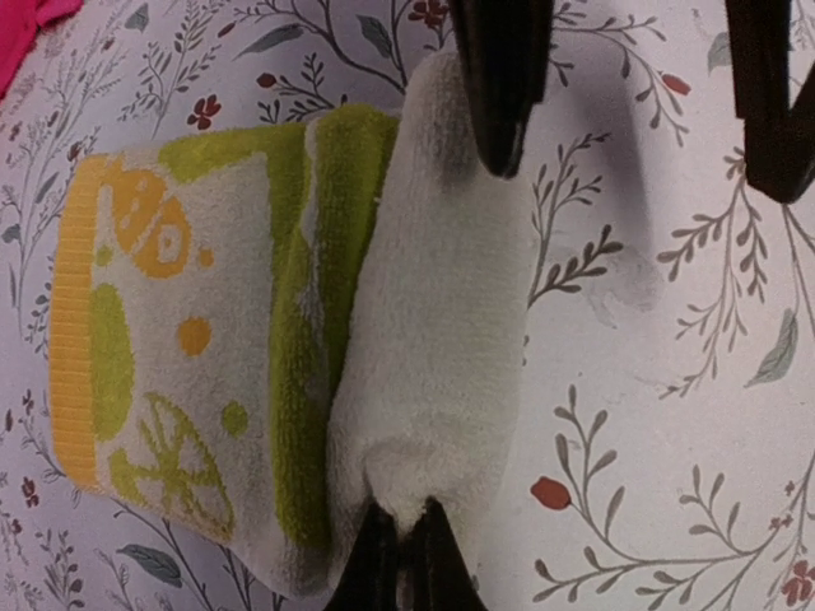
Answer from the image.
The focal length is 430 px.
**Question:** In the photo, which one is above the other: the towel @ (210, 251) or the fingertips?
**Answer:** The towel @ (210, 251) appears above the fingertips in the photo.

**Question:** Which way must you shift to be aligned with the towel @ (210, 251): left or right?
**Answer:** Left, as far as I can tell.

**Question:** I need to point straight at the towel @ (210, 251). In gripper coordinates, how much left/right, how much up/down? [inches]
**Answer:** Go 2.2 in left and 1.9 in up.

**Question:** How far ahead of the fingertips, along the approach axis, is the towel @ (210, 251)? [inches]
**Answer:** 2.0 in.

